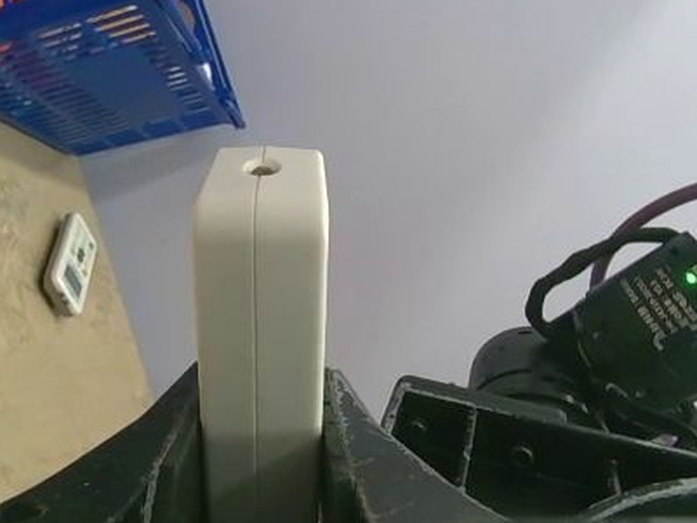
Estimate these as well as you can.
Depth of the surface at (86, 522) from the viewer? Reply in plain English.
Looking through the camera, the surface at (86, 522) is about 6.5 cm away.

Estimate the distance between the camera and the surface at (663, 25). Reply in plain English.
The surface at (663, 25) appears at a camera distance of 84.4 cm.

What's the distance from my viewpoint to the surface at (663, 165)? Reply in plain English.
The range from the camera to the surface at (663, 165) is 83.1 cm.

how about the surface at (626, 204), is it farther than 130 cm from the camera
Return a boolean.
false

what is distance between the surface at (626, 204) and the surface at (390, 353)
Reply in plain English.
Measured in 3D, the distance from the surface at (626, 204) to the surface at (390, 353) is 33.5 cm.

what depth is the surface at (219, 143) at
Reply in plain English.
The surface at (219, 143) has a depth from the camera of 85.3 cm.

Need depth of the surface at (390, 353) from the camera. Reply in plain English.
The z-distance from the camera to the surface at (390, 353) is 83.4 cm.

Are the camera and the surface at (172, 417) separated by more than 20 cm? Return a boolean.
false

